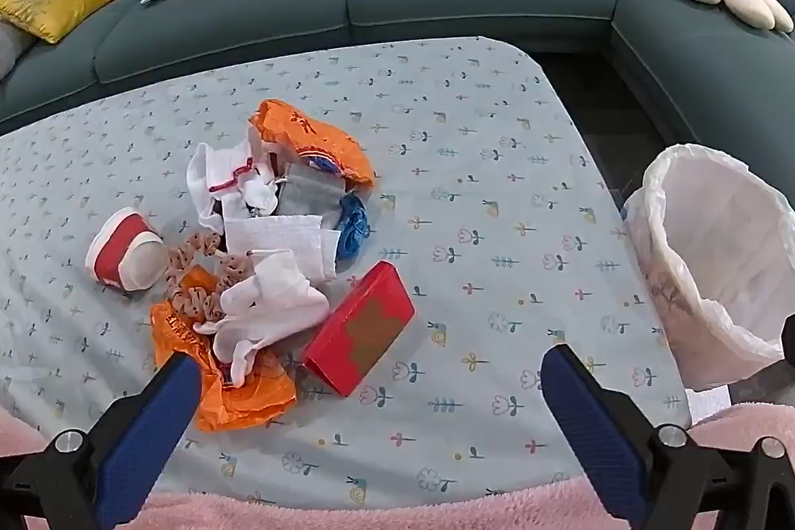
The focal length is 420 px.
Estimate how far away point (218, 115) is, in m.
0.52
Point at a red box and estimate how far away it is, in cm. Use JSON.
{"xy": [363, 328], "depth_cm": 29.4}
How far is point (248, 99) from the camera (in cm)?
53.4
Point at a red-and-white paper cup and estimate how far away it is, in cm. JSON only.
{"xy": [123, 250], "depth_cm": 35.1}
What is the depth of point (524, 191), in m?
0.39
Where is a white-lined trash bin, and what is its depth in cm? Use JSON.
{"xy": [720, 256], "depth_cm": 41.5}
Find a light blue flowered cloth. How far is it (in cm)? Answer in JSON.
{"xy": [489, 195], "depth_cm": 39.4}
